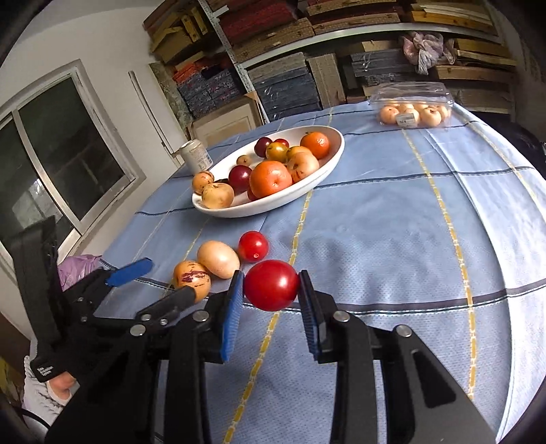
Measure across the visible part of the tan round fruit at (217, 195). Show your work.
Actual size ~ 4.6 cm
Endpoints: (202, 195), (234, 195)
Size in the image = 234 - 202 = 32 px
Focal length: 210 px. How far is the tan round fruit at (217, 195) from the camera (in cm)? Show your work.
Depth = focal length * actual size / size in the image = 210 * 4.6 / 32 = 30.2 cm
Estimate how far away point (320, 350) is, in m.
0.066
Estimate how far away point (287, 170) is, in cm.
23.5
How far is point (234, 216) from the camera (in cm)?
25.6
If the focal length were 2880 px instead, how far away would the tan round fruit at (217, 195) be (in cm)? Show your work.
Depth = focal length * actual size / size in the image = 2880 * 4.6 / 32 = 414.0 cm
